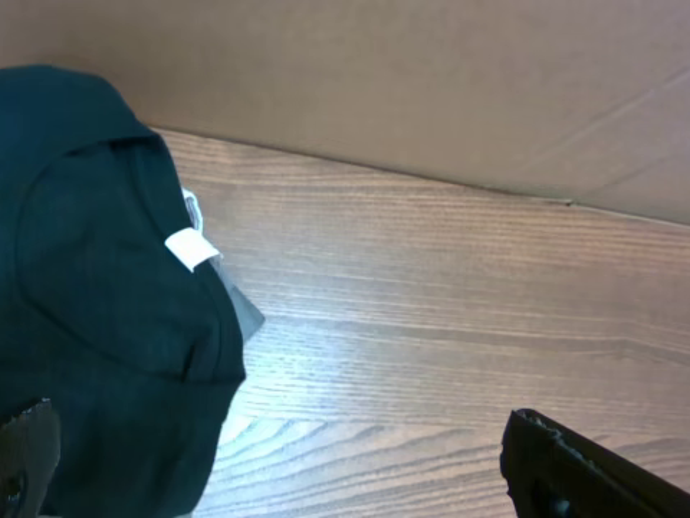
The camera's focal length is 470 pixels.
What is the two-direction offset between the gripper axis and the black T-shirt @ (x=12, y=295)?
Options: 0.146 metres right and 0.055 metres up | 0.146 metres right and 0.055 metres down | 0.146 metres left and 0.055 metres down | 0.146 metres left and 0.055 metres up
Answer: 0.146 metres left and 0.055 metres down
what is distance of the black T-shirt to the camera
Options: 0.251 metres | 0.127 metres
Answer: 0.251 metres
